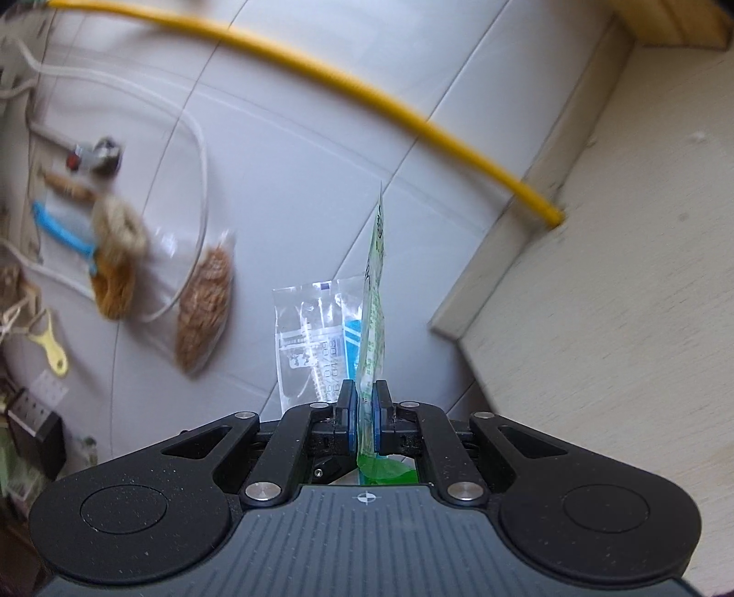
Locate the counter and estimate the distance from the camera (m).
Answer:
(619, 275), 0.225 m

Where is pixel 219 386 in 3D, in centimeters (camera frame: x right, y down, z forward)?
(-21.8, 10.5, 45.6)

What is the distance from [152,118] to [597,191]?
48.3cm

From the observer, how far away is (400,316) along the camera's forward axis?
0.422m

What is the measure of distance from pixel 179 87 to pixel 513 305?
439 mm

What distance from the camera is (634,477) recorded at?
0.050 m

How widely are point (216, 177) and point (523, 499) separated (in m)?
0.381

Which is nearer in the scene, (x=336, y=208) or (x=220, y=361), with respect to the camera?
(x=336, y=208)

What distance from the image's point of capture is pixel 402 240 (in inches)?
14.87

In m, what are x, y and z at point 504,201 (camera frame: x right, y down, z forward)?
(0.156, -0.130, 0.355)

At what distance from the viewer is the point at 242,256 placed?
37.3 cm

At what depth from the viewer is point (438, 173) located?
34.2 cm

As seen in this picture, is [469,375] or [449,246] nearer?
[449,246]

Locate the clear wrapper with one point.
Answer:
(316, 340)

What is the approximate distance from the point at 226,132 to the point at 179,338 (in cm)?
24.2

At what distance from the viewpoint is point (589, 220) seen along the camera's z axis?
0.916ft

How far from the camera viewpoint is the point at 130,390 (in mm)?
431

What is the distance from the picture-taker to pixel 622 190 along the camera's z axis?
0.246m

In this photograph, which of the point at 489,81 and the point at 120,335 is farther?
the point at 120,335
